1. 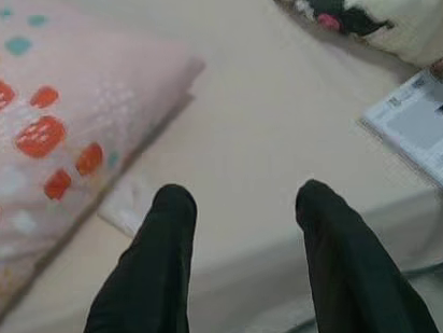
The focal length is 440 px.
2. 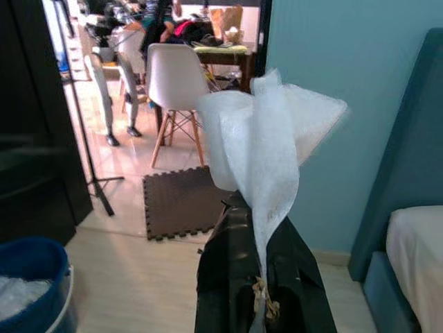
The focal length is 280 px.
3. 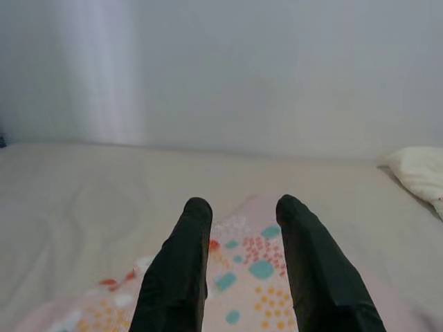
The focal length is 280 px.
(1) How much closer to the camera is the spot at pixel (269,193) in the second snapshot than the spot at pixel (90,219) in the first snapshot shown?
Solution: 44.2 cm
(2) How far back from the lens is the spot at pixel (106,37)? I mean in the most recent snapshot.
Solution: ~80.2 cm
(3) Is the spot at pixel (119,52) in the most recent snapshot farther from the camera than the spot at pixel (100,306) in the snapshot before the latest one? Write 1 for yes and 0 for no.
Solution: 0
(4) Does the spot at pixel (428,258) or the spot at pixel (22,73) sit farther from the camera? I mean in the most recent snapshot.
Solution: the spot at pixel (22,73)
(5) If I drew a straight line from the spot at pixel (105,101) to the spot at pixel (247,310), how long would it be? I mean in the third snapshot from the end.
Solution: ~34.1 cm
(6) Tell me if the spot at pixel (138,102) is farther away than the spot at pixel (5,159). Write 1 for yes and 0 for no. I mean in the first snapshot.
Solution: 1
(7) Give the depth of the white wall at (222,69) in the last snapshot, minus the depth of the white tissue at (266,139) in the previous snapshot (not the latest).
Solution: 74.5 cm
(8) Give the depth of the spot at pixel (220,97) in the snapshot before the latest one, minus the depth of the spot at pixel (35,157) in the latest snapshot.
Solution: -73.4 cm
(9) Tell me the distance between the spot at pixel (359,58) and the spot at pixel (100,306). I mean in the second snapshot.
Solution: ~113.0 cm
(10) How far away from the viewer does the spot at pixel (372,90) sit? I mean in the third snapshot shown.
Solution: ~84.3 cm
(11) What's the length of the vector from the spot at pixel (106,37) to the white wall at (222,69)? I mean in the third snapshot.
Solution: ~33.7 cm
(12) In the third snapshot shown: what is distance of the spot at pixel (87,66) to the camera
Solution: ~83.5 cm
